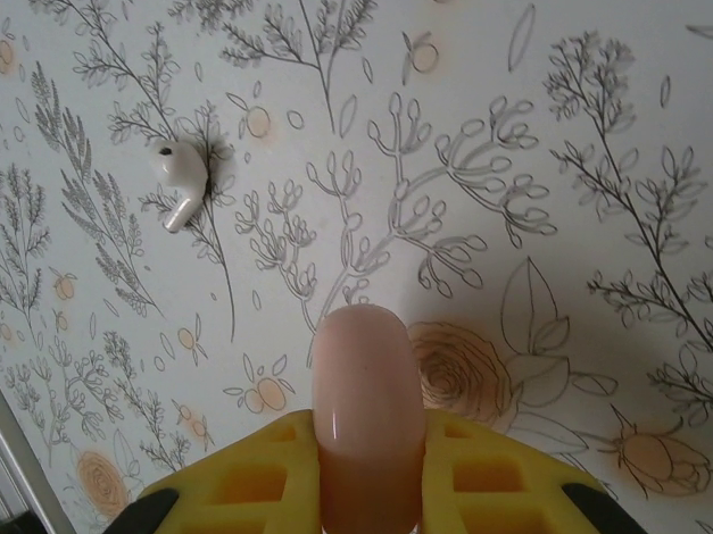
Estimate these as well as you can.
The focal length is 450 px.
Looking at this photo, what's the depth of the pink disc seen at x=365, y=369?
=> 0.078 m
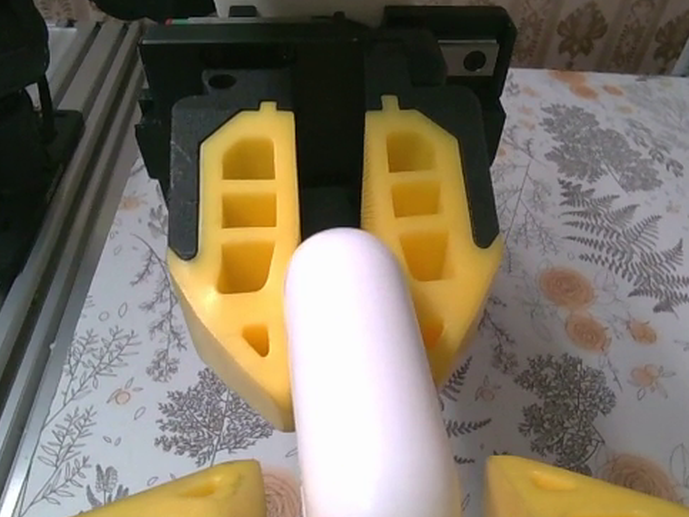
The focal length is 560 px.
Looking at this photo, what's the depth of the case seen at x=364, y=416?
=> 0.077 m
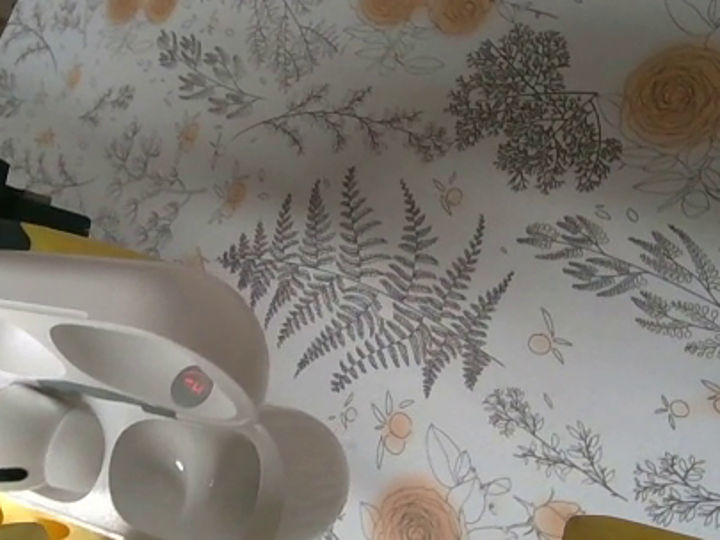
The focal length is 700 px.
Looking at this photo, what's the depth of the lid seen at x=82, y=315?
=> 0.077 m
